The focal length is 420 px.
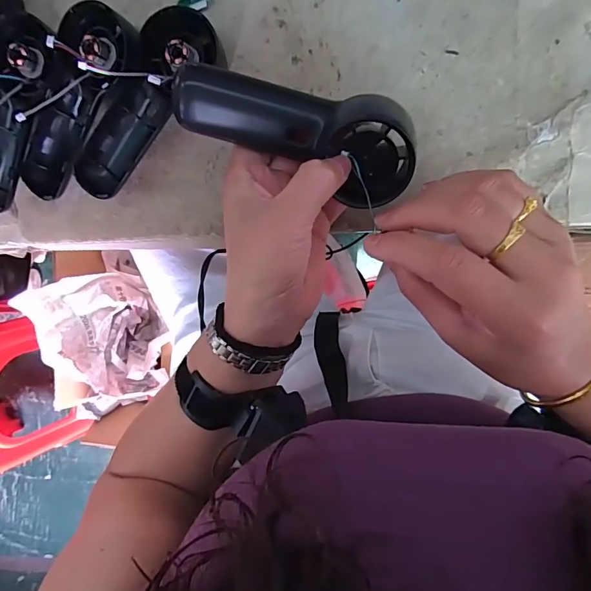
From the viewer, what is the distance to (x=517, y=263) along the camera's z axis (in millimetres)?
194

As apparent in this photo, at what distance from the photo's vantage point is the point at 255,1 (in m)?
0.32

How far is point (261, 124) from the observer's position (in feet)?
0.84

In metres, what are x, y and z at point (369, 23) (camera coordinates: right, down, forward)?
(0.055, -0.202, 0.313)

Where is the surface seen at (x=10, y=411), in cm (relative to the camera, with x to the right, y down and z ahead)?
(-84.2, 34.4, 124.9)

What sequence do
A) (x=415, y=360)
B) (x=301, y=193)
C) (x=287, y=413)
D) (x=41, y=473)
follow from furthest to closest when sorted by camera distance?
(x=41, y=473)
(x=415, y=360)
(x=287, y=413)
(x=301, y=193)

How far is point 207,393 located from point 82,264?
2.150ft

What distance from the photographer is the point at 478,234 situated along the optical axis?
198 millimetres

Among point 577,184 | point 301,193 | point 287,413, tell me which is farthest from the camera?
point 577,184

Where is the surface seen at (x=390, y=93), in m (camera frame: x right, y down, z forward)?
(0.071, -0.151, 0.315)

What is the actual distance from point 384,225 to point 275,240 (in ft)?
0.20

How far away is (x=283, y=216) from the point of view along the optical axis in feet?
0.78

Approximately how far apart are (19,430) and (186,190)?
3.979 feet

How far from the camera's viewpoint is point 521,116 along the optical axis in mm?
307

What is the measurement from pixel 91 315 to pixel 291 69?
2.118 ft

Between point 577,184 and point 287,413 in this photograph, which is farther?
point 577,184

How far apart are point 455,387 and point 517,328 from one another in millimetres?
200

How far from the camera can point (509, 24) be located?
30.1 cm

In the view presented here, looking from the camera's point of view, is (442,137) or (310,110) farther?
(442,137)

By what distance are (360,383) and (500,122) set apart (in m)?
0.23

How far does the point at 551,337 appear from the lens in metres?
0.19

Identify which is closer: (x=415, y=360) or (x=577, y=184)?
(x=577, y=184)

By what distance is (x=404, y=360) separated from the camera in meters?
0.39
